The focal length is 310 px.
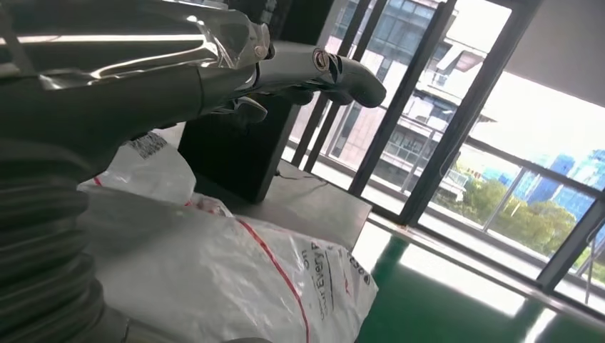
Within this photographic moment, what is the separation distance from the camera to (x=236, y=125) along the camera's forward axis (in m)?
0.39
